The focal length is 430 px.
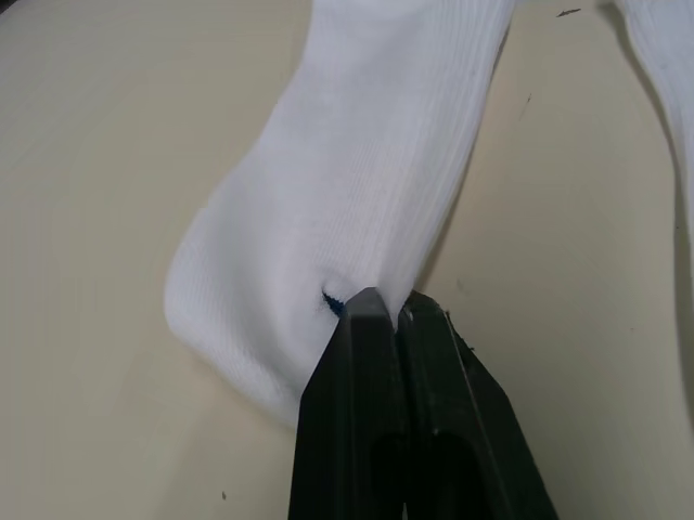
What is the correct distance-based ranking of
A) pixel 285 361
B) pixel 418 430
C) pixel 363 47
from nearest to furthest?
pixel 418 430 → pixel 285 361 → pixel 363 47

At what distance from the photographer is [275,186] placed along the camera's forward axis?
0.409 feet

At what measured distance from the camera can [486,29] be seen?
4.68 inches

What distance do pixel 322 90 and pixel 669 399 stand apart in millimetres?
123

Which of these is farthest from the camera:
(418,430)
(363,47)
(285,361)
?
(363,47)

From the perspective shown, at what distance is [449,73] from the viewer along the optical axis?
115mm

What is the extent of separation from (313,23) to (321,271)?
106 mm

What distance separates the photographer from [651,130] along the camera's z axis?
0.370ft

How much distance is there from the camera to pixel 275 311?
0.104 metres

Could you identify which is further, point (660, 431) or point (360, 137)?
point (360, 137)

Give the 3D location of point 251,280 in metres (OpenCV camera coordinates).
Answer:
(-0.025, 0.006, 0.109)

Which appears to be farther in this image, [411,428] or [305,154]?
[305,154]

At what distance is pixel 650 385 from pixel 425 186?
6.3cm

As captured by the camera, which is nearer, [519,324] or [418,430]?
[418,430]

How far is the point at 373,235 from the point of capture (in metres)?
0.102

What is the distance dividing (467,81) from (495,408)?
8.6cm

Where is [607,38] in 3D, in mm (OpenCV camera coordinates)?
(80, -68, 132)

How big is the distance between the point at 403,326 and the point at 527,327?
39 millimetres

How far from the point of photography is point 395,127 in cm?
11.3

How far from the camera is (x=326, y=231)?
0.354 feet

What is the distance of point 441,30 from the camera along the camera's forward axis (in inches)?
4.76

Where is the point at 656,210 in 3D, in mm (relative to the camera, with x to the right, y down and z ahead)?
(74, -11, 102)

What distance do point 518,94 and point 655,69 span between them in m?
0.035
